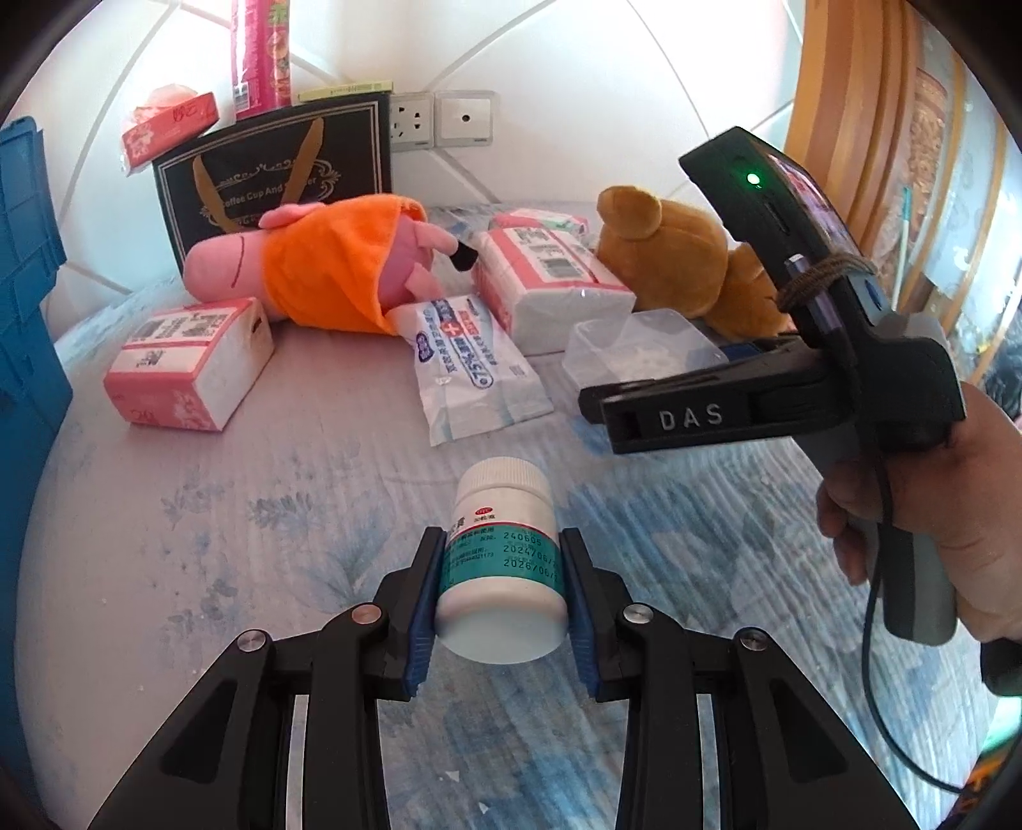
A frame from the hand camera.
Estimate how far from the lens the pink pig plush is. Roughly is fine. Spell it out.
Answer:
eight inches
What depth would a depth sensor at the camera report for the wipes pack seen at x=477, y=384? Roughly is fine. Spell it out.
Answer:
eight inches
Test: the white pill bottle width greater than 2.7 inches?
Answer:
nope
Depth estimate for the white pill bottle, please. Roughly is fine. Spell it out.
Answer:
three inches
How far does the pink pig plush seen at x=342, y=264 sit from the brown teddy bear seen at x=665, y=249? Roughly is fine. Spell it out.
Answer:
eight inches
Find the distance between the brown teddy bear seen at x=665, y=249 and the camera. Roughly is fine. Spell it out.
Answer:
nine inches
